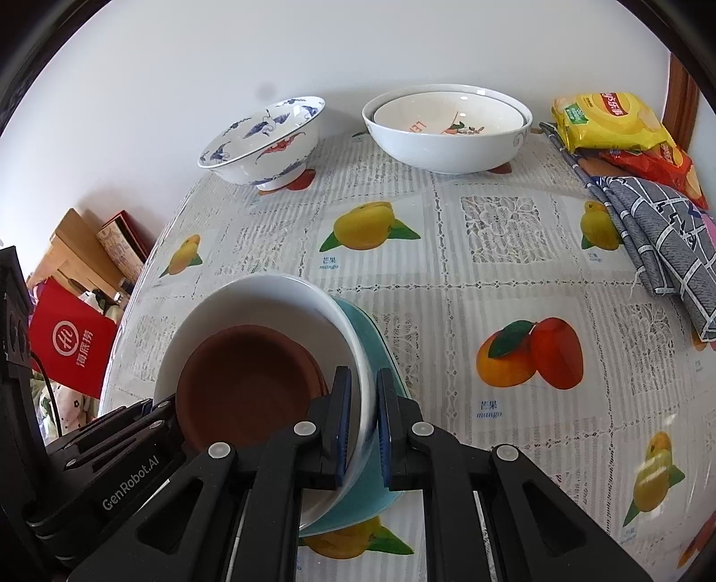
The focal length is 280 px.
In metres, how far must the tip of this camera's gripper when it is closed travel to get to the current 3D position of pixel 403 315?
0.08

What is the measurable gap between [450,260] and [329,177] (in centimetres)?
19.2

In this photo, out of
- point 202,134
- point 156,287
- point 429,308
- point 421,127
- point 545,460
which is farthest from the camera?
point 202,134

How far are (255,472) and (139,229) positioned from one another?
0.80 meters

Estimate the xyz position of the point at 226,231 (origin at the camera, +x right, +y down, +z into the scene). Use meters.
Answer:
(-0.171, -0.093, 0.306)

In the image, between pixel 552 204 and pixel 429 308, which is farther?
pixel 552 204

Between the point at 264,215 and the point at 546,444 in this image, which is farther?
the point at 264,215

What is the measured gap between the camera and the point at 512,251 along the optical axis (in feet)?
0.69

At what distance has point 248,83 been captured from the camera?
0.30m

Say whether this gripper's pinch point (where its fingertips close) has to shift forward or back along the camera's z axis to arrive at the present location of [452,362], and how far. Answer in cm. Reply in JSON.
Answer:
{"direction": "forward", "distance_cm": 4.6}

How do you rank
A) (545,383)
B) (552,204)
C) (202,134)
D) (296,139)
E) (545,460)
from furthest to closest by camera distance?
(202,134), (296,139), (552,204), (545,383), (545,460)

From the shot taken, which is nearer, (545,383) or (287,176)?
(545,383)

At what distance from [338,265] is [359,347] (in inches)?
5.82

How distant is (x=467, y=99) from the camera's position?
28.2 centimetres

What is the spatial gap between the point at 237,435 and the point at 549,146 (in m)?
0.47

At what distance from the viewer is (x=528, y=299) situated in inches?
7.25

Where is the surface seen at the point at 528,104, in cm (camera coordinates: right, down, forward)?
(26.4, -32.2, 29.3)

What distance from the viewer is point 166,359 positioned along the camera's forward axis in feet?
0.42

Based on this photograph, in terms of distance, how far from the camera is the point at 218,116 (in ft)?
1.13

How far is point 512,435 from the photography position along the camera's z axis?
142 mm

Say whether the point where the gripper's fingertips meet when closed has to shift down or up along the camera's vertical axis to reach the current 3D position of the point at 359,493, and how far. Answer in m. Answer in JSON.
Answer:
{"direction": "down", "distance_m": 0.057}

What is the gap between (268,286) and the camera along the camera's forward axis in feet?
0.44

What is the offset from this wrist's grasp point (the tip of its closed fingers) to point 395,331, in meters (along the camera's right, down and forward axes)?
(0.022, -0.018, 0.067)

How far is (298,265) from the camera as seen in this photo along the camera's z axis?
0.25 meters

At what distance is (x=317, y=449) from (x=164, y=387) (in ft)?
0.36

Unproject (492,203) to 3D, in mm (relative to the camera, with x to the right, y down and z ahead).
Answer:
(123, -97, 231)

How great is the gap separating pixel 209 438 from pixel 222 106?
19.13 inches
